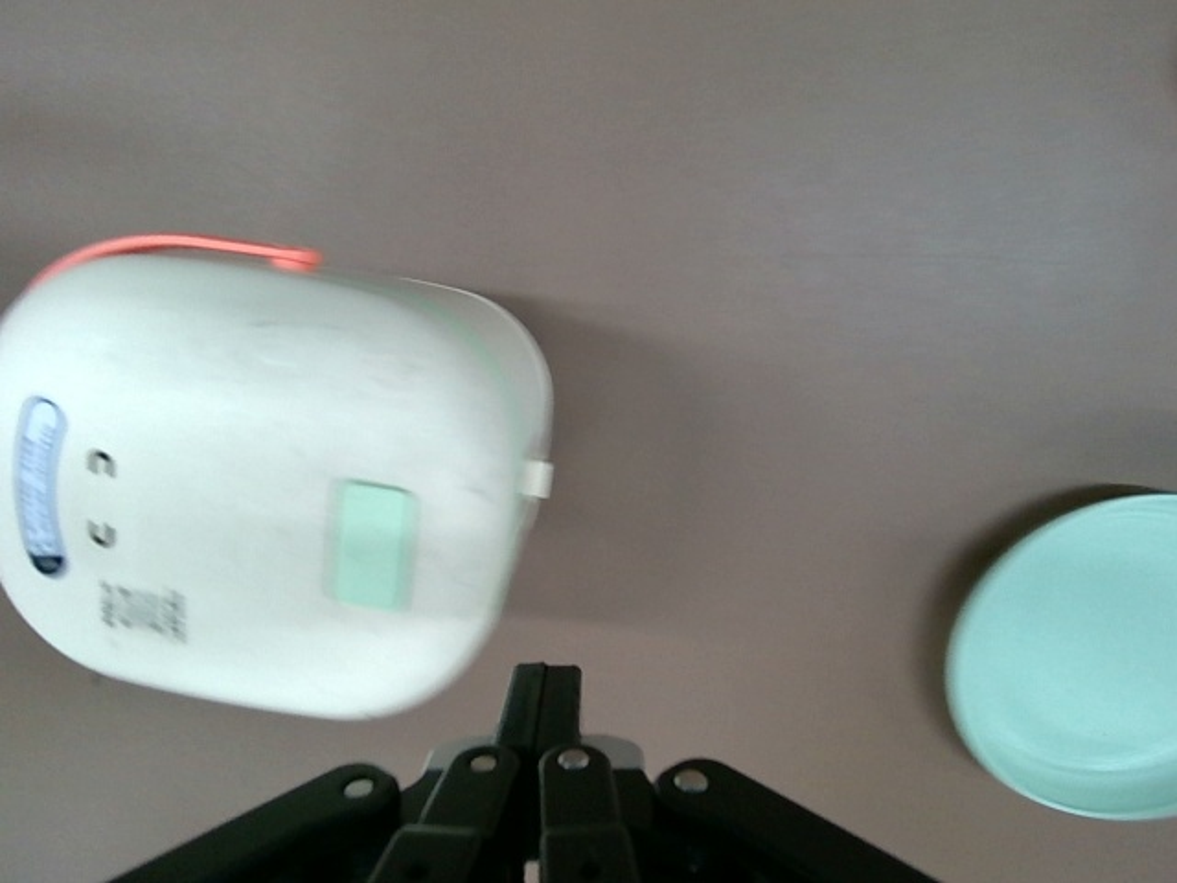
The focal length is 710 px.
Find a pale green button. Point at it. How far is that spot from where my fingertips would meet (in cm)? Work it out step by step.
Where the fingertips would meet: at (552, 686), depth ≈ 15.5 cm
Pale green button: at (374, 514), depth ≈ 24.2 cm
Forward = object depth − fingertip depth = 24.2 − 15.5 = 8.7 cm
Right of the fingertips ≈ -6.6 cm
Down from the fingertips ≈ -2.9 cm
Straight-line distance = √(forward² + right² + down²) = √(8.7² + (-6.6)² + (-2.9)²) = 11.3 cm
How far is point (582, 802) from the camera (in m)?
0.097
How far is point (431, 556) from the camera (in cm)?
25.0
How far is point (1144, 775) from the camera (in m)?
0.421
